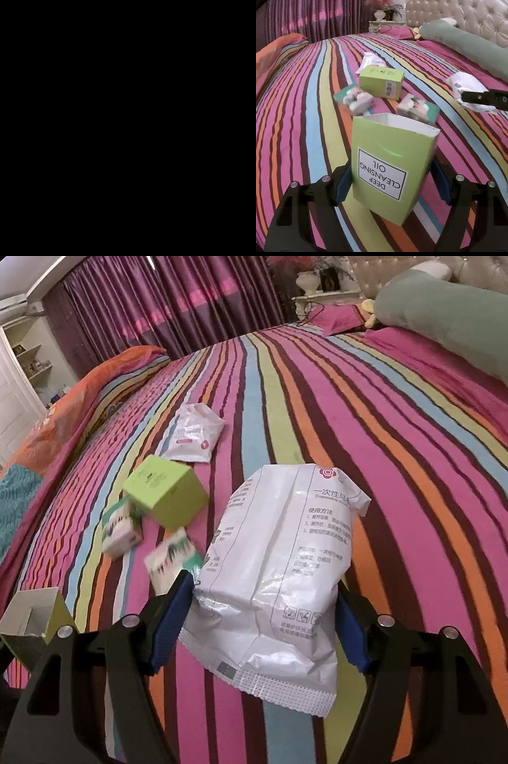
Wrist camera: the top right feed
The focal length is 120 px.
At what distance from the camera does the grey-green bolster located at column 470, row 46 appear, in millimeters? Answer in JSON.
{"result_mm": 324}
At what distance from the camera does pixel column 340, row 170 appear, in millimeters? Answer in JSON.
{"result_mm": 84}
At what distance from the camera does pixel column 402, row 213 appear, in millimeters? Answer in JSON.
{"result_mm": 71}
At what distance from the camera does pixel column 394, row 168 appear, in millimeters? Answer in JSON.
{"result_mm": 71}
